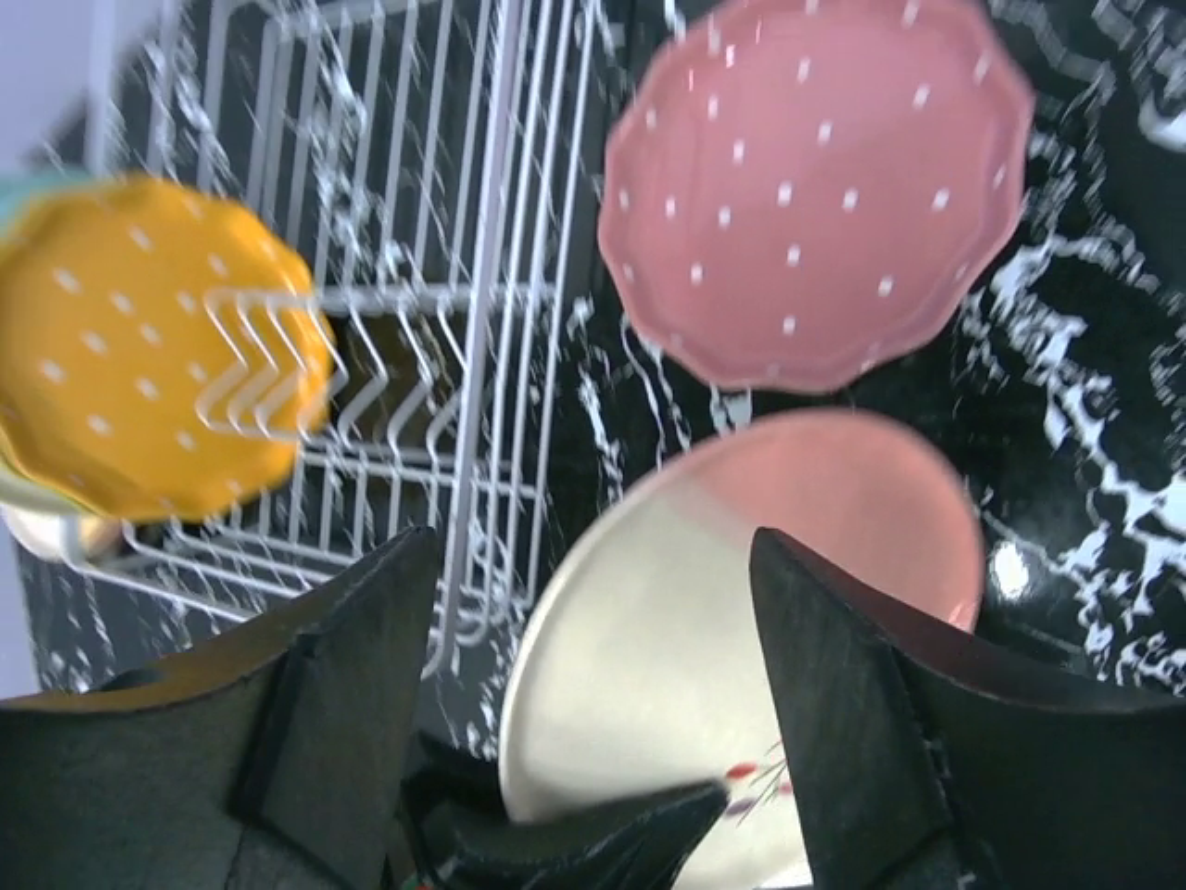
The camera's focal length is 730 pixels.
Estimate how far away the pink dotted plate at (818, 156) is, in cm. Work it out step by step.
Physical size ≈ 19.2 cm
Opposite edges: (606, 195), (1021, 195)
Apparent size = 1021 − 606 = 415 px
Depth = focal length × physical size / apparent size = 730 × 19.2 / 415 = 33.8 cm
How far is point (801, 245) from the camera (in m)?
0.345
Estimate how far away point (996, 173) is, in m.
0.302
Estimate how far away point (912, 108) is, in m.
0.323
